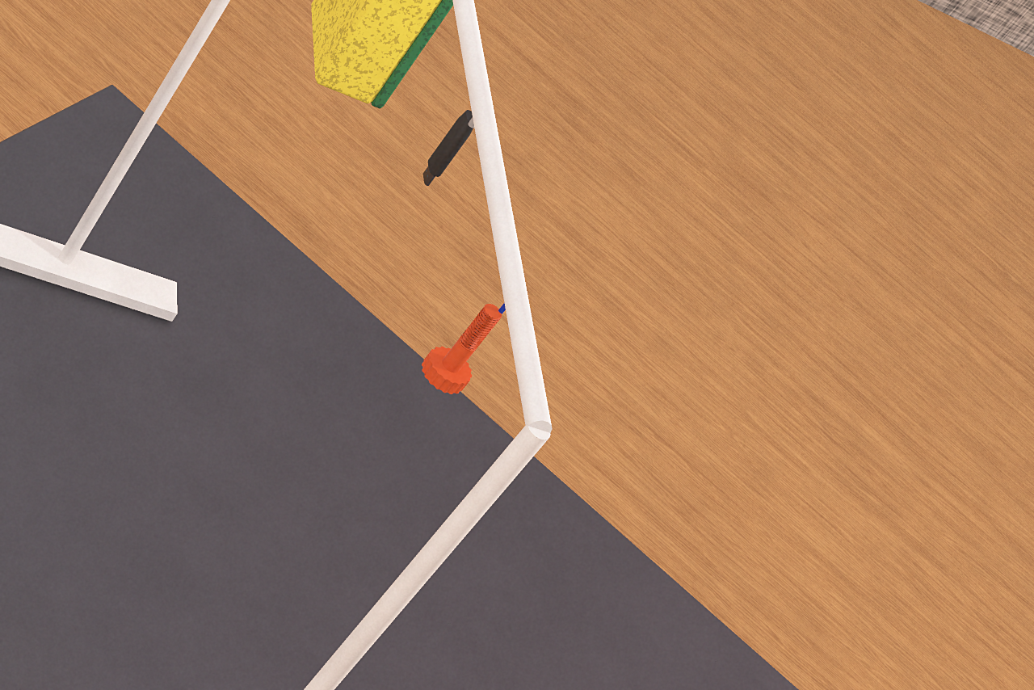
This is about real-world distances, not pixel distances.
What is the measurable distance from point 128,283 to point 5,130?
116.5 centimetres

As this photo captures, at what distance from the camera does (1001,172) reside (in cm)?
395.0

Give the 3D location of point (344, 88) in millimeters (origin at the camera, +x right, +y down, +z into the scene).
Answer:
(-86, -128, 1065)

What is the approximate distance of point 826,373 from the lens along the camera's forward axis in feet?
10.272

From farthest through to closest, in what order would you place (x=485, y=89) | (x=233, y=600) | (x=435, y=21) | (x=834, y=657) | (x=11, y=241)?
(x=834, y=657) > (x=11, y=241) > (x=233, y=600) > (x=435, y=21) > (x=485, y=89)

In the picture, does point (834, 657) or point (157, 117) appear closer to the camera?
point (157, 117)

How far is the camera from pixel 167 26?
281.5 centimetres

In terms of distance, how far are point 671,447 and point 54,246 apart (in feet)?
4.946

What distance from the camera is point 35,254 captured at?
137.2 cm

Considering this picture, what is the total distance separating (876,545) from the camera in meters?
2.900

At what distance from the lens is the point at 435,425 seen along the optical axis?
58.87 inches

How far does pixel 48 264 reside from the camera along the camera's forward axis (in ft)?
4.504

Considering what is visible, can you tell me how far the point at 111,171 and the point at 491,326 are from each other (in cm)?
58.6

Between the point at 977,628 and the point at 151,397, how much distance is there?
1.797 meters

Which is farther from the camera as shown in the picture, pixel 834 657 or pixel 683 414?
pixel 683 414

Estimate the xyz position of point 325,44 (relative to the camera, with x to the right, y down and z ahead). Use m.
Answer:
(-0.096, -0.151, 1.066)

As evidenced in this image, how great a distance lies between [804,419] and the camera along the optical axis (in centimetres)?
301.5
